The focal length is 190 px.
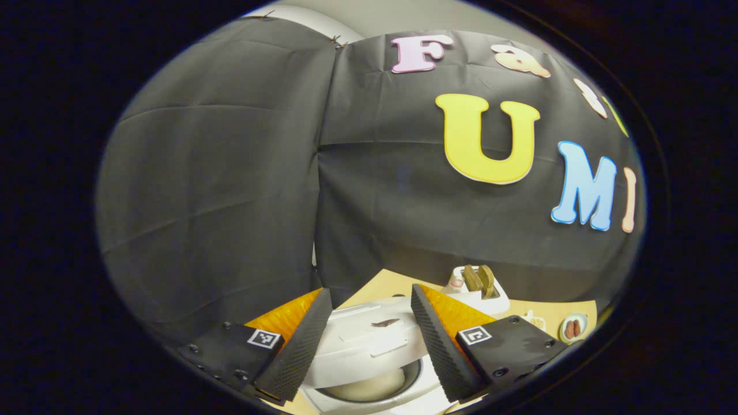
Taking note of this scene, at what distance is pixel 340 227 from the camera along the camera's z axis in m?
0.824

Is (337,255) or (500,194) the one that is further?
(337,255)

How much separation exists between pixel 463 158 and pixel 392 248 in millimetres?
459

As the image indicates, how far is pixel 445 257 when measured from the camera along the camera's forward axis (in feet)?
1.977

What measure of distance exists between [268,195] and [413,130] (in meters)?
0.609

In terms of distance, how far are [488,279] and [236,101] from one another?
1.003m

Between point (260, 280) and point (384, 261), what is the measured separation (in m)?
0.561

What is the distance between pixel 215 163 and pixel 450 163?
768 millimetres

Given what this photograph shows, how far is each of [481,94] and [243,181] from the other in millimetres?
895

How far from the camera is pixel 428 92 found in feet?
1.670

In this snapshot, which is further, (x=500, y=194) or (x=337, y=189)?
(x=337, y=189)

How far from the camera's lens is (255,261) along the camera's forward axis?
2.053ft

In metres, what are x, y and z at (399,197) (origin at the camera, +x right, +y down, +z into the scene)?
(0.106, -0.050, 0.651)

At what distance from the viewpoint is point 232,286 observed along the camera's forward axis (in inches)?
20.87

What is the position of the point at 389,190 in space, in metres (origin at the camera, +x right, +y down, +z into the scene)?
(0.070, -0.080, 0.667)

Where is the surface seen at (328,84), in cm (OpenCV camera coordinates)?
(-21.2, -73.1, 72.1)

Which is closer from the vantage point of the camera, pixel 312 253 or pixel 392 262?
pixel 392 262

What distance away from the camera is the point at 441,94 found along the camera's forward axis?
479 mm

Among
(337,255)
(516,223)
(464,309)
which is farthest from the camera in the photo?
(337,255)

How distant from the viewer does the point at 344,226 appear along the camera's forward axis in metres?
0.812

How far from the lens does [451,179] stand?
0.544 meters

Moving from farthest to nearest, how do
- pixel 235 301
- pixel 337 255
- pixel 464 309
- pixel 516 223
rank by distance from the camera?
pixel 337 255, pixel 235 301, pixel 516 223, pixel 464 309

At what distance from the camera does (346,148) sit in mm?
730
